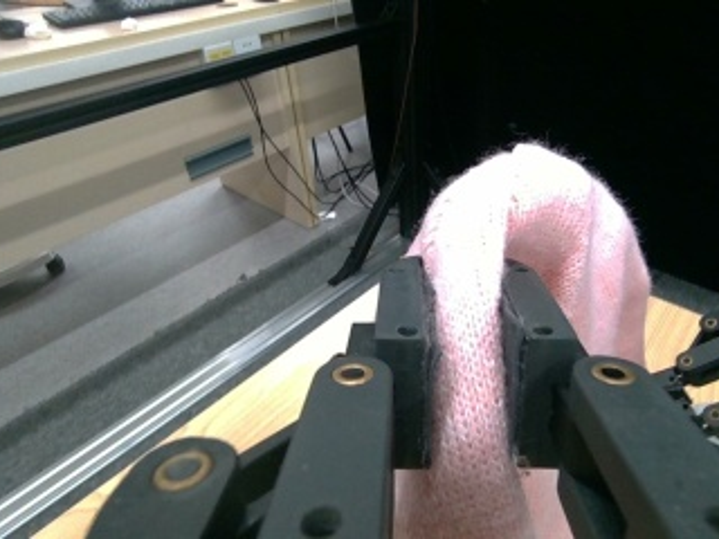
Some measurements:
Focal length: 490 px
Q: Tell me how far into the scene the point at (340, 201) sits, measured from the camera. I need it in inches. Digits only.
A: 75
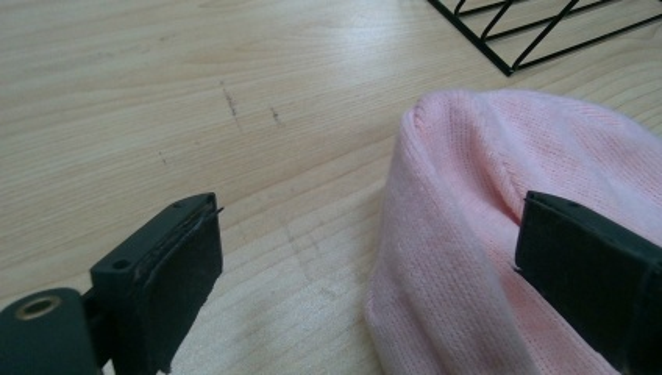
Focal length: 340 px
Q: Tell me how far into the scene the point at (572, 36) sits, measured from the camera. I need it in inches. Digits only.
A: 10
